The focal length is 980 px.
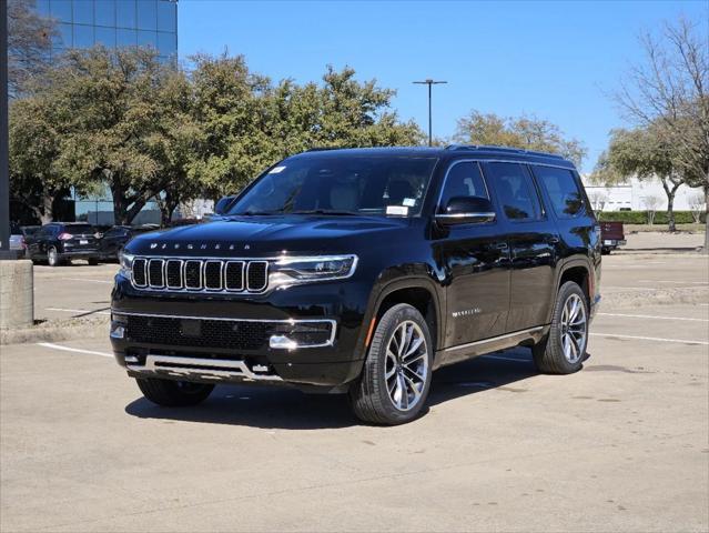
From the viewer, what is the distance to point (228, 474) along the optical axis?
567 cm

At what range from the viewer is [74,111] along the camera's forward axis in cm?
4125

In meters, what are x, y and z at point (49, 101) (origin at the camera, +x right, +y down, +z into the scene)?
(-12.92, -6.98, 41.56)

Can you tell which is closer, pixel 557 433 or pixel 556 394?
pixel 557 433

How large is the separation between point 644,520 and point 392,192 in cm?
336

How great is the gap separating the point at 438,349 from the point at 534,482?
6.27 ft

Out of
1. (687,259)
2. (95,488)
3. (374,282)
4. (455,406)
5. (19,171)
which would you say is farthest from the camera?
(19,171)

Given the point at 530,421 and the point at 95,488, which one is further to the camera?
the point at 530,421

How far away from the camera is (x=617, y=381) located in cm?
882

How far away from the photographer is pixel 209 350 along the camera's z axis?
253 inches

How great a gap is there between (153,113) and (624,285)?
2622 cm

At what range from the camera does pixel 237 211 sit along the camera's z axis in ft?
25.8

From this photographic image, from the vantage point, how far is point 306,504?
5078 mm

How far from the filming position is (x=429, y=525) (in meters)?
4.73

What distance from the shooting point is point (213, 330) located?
6410 millimetres

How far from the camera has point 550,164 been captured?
30.9 feet

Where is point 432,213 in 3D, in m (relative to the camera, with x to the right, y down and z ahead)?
(0.58, -0.39, 7.30)

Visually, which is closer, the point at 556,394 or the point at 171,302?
the point at 171,302

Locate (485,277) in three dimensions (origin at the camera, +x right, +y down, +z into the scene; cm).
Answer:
(103, 8, 773)

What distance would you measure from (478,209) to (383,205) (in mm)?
711

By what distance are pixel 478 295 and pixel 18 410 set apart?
145 inches

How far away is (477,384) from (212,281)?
321 cm

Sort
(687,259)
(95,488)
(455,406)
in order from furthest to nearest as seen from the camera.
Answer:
(687,259)
(455,406)
(95,488)
